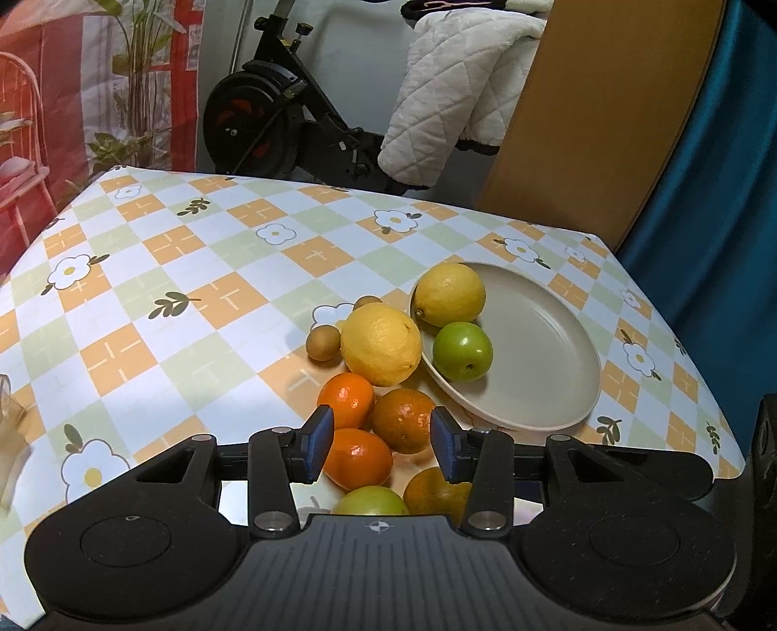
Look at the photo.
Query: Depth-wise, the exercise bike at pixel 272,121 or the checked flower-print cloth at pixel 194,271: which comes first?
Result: It looks like the checked flower-print cloth is nearer.
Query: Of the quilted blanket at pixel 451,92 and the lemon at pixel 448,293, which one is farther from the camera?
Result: Looks like the quilted blanket.
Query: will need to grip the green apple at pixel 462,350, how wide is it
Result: Approximately 4.7 centimetres.
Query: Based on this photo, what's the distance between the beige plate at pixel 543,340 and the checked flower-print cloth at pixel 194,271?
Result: The distance is about 35.0 centimetres.
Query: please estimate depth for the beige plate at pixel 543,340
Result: It's roughly 34.1 centimetres from the lens.
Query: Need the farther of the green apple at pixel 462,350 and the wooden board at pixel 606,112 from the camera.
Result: The wooden board is the farther one.
